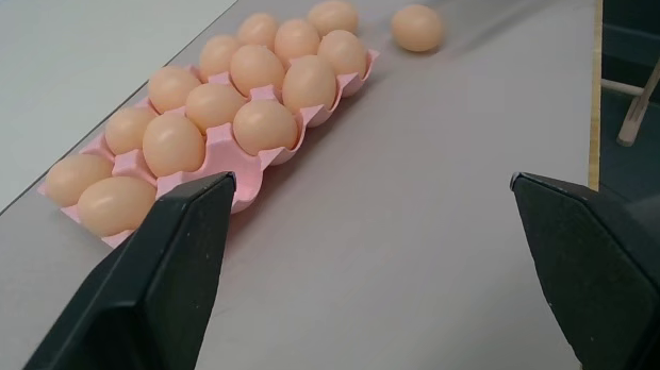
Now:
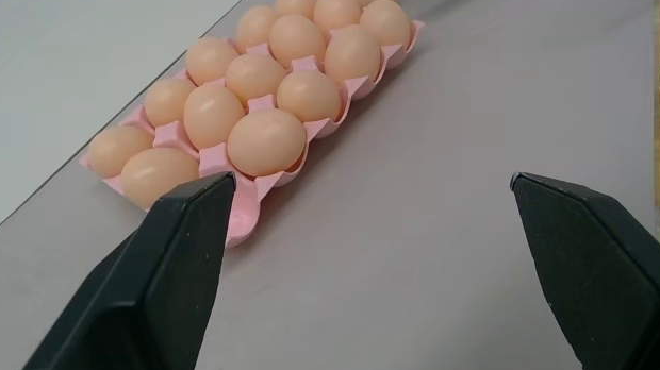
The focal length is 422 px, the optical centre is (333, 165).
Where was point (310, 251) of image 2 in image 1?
[263, 277]
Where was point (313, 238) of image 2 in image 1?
[266, 265]
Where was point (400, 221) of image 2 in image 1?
[351, 246]
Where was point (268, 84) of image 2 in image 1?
[227, 113]
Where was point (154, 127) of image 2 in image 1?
[115, 154]
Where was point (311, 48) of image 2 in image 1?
[270, 77]
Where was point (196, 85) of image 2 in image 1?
[158, 113]
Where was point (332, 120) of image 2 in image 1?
[287, 148]
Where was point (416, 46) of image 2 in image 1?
[372, 75]
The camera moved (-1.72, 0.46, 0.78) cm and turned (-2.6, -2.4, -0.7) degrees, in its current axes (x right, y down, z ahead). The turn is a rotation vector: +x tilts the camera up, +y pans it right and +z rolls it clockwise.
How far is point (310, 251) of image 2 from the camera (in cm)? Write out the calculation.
In image 1: (263, 277)
Lens distortion: small
Without the rotation = (263, 277) rotated by (2.6, 2.4, 0.7) degrees = (280, 255)
Disparity in x = 280 - 310 = -30 px
Pixels from centre = 280 - 333 = -53 px
Depth = (focal length * move right - pixels from centre * move ahead) / disparity = (422 * (-1.72) - (-53) * 0.78) / (-30) = (-725.84 - (-41.34)) / (-30) = -684.5 / (-30) = 22.8 cm
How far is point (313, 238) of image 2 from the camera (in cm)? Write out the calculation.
In image 1: (266, 265)
Lens distortion: small
Without the rotation = (266, 265) rotated by (2.6, 2.4, 0.7) degrees = (283, 244)
Disparity in x = 283 - 313 = -30 px
Pixels from centre = 283 - 333 = -50 px
Depth = (focal length * move right - pixels from centre * move ahead) / disparity = (422 * (-1.72) - (-50) * 0.78) / (-30) = (-725.84 - (-39)) / (-30) = -686.84 / (-30) = 22.9 cm
